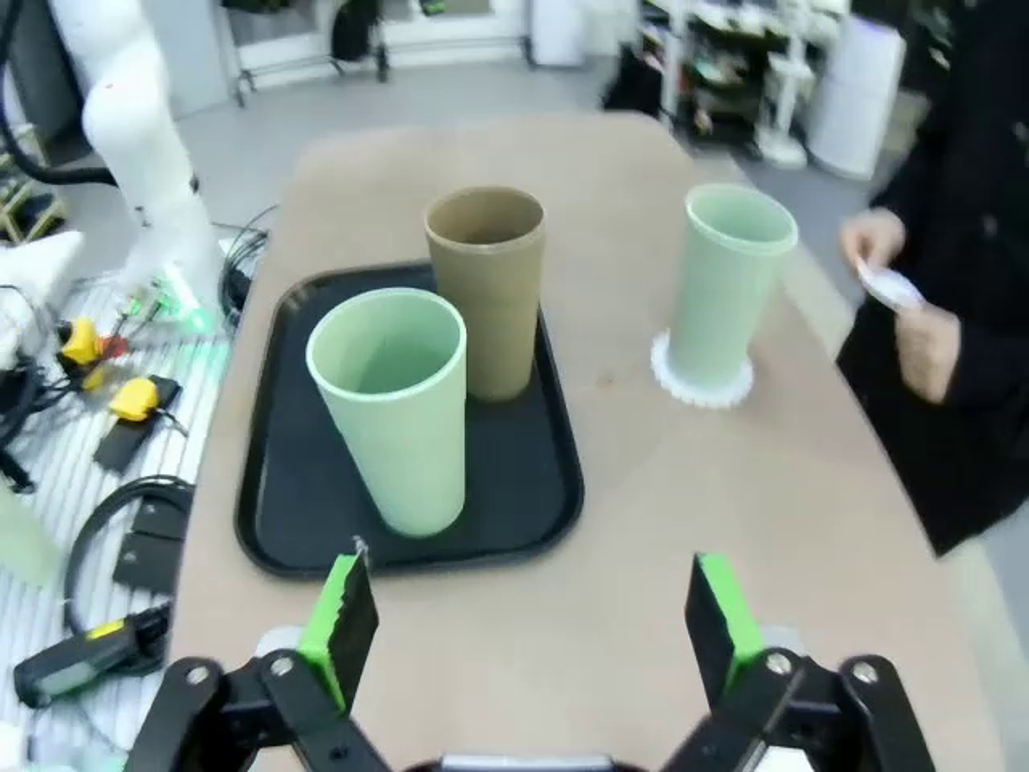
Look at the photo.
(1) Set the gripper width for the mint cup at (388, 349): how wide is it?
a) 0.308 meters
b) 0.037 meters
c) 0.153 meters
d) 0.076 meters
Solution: d
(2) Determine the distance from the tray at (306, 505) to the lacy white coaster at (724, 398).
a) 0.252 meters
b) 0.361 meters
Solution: b
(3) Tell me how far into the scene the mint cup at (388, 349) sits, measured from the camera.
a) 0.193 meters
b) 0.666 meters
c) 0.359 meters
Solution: c
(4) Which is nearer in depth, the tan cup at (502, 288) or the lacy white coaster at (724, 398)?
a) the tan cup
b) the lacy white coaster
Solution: a
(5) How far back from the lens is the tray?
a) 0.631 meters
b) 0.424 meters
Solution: b
